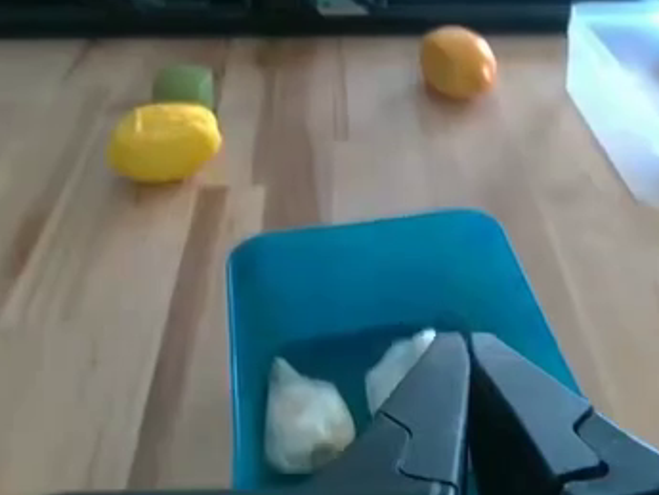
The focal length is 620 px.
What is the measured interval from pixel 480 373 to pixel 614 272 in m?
0.30

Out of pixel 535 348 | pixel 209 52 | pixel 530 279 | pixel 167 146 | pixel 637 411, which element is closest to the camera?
pixel 535 348

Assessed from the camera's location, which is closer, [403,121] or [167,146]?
[167,146]

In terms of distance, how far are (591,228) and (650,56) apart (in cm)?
21.1

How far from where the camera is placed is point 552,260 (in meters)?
0.36

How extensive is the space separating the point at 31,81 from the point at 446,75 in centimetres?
33.4

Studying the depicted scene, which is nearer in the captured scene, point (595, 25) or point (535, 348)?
point (535, 348)

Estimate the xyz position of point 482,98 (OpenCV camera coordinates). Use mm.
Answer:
(125, -121, 491)

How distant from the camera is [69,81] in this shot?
53.4 centimetres

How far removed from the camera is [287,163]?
1.442ft

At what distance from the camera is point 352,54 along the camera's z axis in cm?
55.6

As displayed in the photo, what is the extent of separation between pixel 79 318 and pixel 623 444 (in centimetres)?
32.8

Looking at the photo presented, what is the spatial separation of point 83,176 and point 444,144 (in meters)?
0.25

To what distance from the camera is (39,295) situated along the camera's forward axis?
0.36 metres

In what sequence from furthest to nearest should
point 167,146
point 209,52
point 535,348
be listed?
point 209,52 > point 167,146 > point 535,348

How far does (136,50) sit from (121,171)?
0.21 m

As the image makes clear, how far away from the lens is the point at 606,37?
18.64 inches

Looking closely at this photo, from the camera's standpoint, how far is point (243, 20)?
1.897 ft

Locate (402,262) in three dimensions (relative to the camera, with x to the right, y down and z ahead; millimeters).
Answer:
(37, 8, 305)

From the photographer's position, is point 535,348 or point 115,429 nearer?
point 535,348

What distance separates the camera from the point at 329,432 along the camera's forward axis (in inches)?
9.76

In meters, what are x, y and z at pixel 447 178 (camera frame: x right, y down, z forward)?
(0.082, -0.047, 0.419)

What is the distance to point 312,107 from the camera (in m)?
0.49
